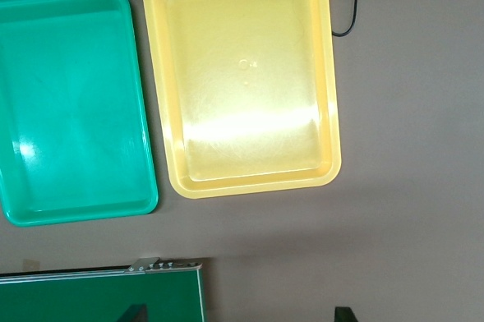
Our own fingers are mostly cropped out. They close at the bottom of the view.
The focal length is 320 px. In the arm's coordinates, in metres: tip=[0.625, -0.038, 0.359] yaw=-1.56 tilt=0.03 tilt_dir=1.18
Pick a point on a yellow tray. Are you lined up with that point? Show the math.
Yellow tray: pixel (243, 67)
Where the gripper would land: (261, 211)
Gap right in the picture ≈ -0.026 m
Gap up in the picture ≈ 0.226 m
Picture right, in the arm's axes = (cos(yaw), sin(yaw)) = (cos(-1.56), sin(-1.56)) = (0.011, -1.000)
Picture up, in the arm's axes = (-sin(yaw), cos(yaw)) = (1.000, 0.011)
Move = gap right × picture right + gap up × picture up = -0.026 × (0.011, -1.000) + 0.226 × (1.000, 0.011) = (0.226, 0.028) m
Goal = tip + move = (0.625, -0.038) + (0.226, 0.028) = (0.851, -0.010) m
Length of the move = √(0.226² + 0.028²) = 0.228 m
Lined up (within 0.02 m)? 0.228 ≥ 0.02, so no
